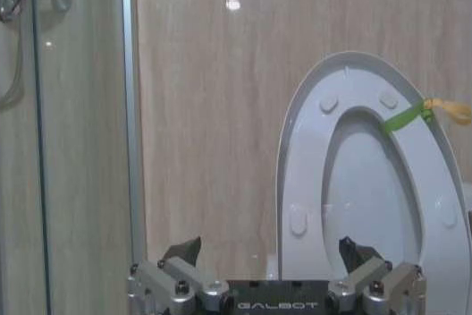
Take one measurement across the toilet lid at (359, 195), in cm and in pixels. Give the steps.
True size ≈ 37.7 cm
Opposite edges: (276, 197), (461, 194)
Size in the image = √((461 - 276)² + (197 - 194)²) = 185 px
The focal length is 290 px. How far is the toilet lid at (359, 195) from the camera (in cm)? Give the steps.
Depth = focal length · true size / size in the image = 290 · 37.7 / 185 = 59.1 cm
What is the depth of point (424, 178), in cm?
60.0
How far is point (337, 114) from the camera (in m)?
0.65
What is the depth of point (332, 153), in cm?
66.7
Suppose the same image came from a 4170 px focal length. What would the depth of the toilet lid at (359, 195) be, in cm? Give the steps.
Depth = focal length · true size / size in the image = 4170 · 37.7 / 185 = 849.8 cm
